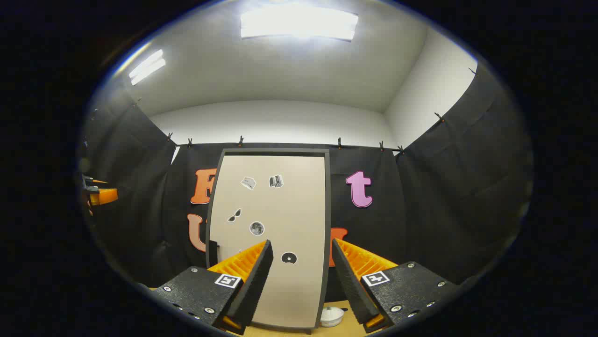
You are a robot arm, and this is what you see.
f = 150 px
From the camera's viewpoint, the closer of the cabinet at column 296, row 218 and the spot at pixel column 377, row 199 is the cabinet at column 296, row 218.
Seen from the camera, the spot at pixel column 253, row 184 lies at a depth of 468 millimetres.
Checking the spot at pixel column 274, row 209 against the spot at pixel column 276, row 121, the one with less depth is the spot at pixel column 274, row 209.
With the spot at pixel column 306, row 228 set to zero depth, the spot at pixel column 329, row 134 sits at 1311 millimetres.
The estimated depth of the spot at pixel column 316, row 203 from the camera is 440 millimetres.
